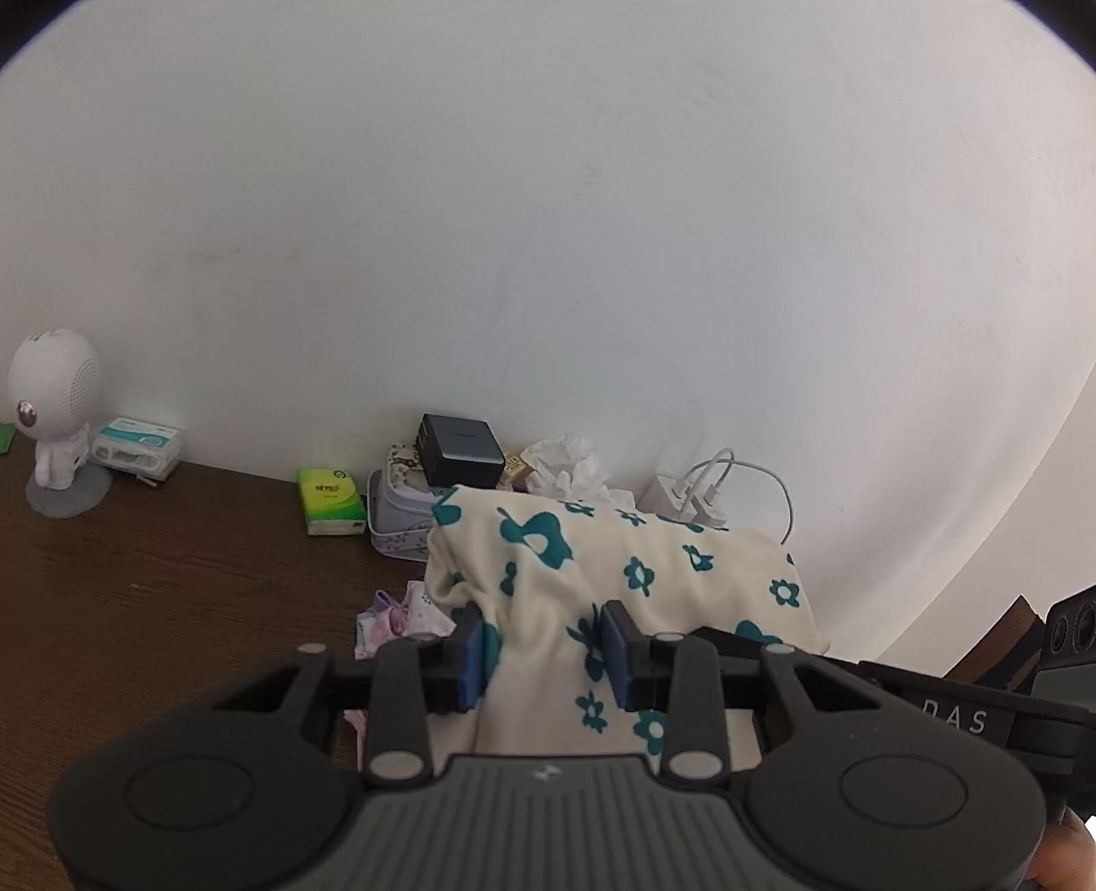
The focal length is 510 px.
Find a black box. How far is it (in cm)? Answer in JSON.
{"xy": [455, 453], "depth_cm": 36.7}
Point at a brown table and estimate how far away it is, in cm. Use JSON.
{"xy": [137, 583], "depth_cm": 25.9}
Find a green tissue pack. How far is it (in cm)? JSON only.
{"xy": [329, 499], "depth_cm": 38.1}
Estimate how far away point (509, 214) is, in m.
0.32
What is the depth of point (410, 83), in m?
0.24
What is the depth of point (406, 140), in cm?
26.8
